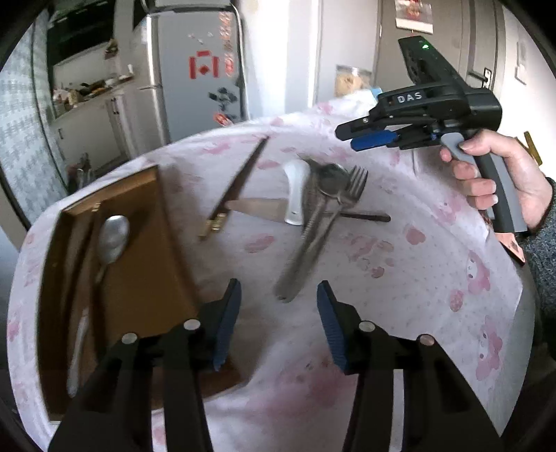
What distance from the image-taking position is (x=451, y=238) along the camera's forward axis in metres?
0.202

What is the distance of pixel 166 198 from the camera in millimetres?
242

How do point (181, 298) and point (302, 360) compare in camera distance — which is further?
point (181, 298)

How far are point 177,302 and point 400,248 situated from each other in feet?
0.691

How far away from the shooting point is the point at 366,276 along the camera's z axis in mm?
171

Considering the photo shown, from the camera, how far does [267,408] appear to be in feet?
0.326

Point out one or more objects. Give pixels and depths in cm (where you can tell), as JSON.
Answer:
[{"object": "fork", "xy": [358, 177], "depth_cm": 28.3}, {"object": "metal spoon", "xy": [113, 238], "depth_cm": 16.3}, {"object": "knife", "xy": [257, 209], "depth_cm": 22.7}, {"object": "white ceramic spoon", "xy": [295, 195], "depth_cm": 23.9}, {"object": "loose chopstick", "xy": [240, 181], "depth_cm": 26.5}, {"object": "brown wooden tray", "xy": [167, 243]}]

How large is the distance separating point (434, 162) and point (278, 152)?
0.868ft

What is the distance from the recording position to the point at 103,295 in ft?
0.447

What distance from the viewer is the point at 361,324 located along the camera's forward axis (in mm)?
76

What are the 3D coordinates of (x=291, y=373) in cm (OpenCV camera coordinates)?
(1.0, 9.3, 11.7)

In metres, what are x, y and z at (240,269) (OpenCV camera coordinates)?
(-0.030, 0.033, 0.175)

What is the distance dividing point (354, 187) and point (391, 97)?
14.3cm

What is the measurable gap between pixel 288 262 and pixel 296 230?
1.57 inches

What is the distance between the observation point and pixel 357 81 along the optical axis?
390 mm

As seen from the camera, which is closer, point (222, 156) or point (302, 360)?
point (302, 360)

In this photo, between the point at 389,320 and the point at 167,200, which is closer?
the point at 389,320

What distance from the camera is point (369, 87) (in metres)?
0.404
